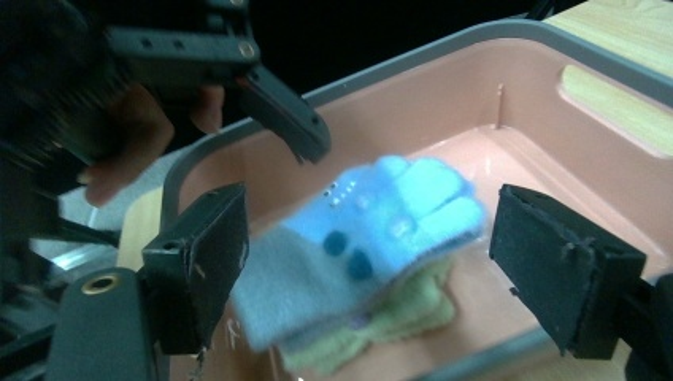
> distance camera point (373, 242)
16.6 cm
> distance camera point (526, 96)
25.5 cm
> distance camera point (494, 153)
27.3 cm
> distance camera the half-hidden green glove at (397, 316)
18.2 cm
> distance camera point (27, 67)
10.2 cm
